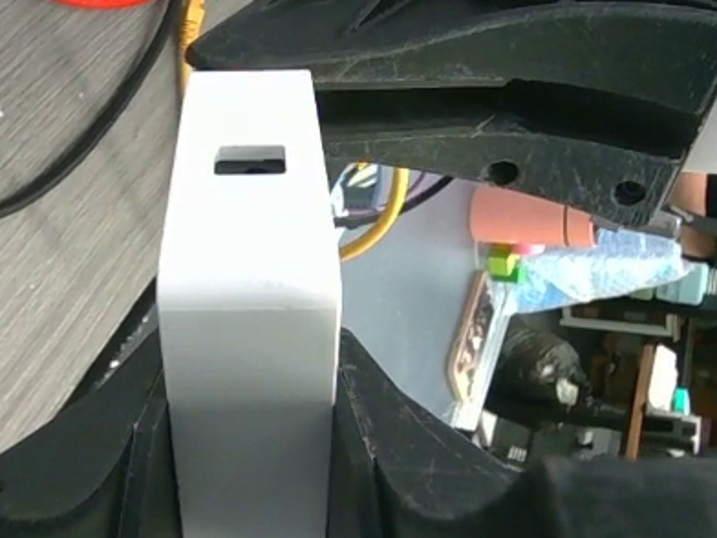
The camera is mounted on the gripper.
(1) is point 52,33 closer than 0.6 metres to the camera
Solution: yes
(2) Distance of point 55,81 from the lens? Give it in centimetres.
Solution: 34.4 centimetres
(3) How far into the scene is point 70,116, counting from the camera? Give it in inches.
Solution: 13.9 inches
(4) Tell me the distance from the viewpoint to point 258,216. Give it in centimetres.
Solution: 10.1 centimetres
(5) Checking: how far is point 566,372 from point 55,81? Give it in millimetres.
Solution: 3244 millimetres
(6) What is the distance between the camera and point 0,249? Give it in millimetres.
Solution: 324 millimetres
